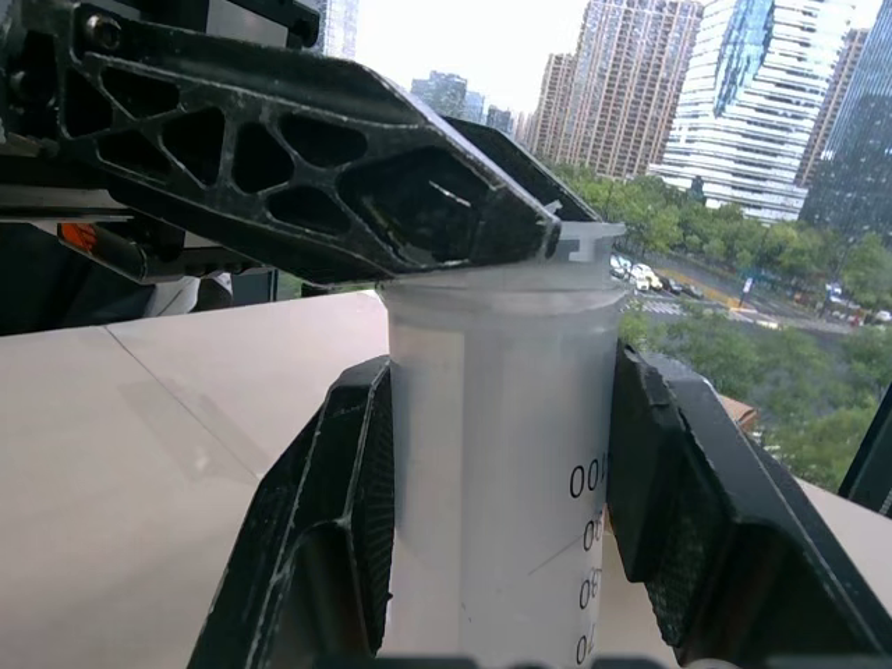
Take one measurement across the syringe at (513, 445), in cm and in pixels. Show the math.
Physical span ≈ 3.4 cm
Opposite edges: (395, 445), (605, 445)
Apparent span = 605 - 395 = 210 px
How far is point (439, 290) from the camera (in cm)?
7.8
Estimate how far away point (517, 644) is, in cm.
8.9
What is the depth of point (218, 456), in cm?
37.5
